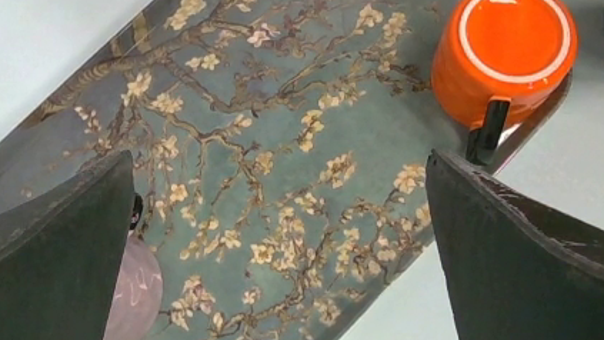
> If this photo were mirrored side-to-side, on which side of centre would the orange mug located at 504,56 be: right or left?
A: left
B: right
A
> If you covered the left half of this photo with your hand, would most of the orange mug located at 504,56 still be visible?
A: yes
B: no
A
